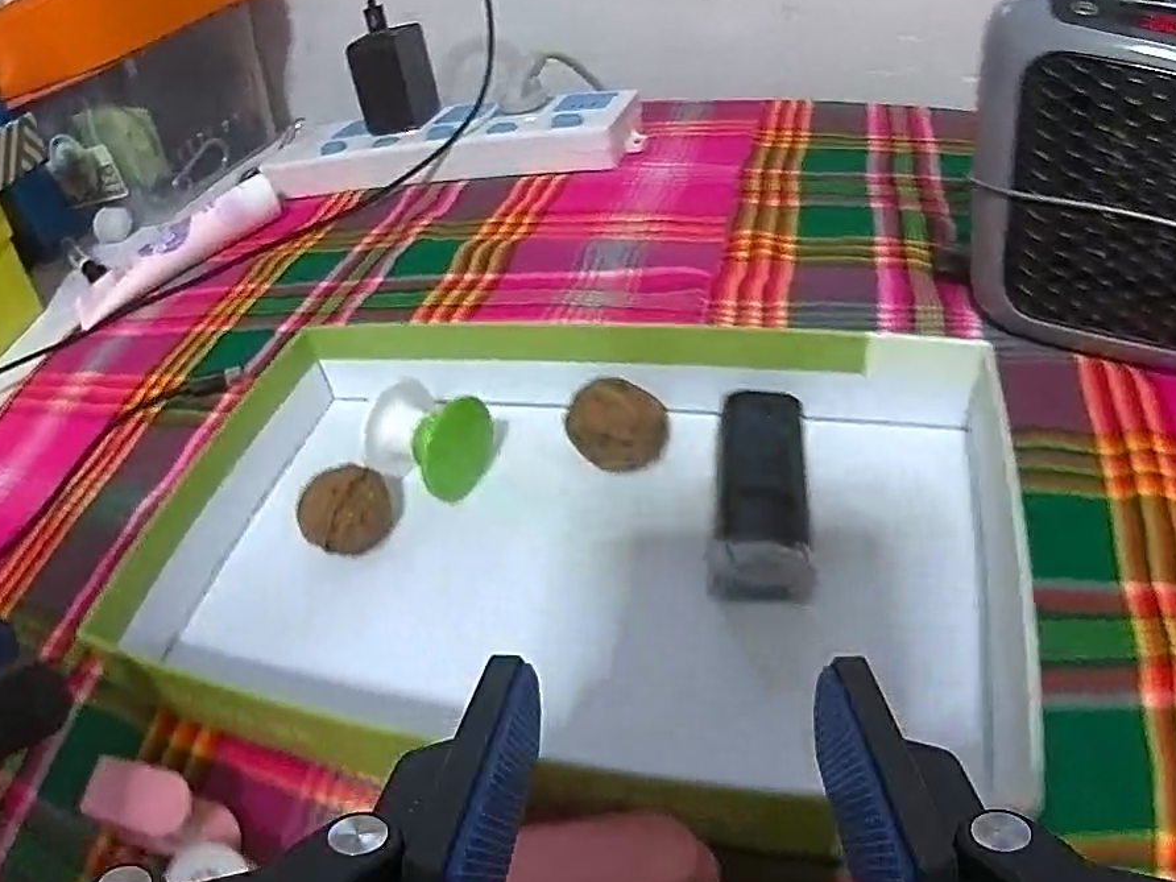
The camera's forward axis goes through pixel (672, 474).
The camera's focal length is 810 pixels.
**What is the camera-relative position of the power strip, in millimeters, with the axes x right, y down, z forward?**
(-111, -190, 433)

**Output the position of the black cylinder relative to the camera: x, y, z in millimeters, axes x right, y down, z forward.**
(24, 6, 211)

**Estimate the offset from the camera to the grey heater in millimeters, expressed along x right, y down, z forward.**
(150, -93, 218)

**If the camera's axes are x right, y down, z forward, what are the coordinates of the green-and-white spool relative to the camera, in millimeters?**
(-70, -11, 233)

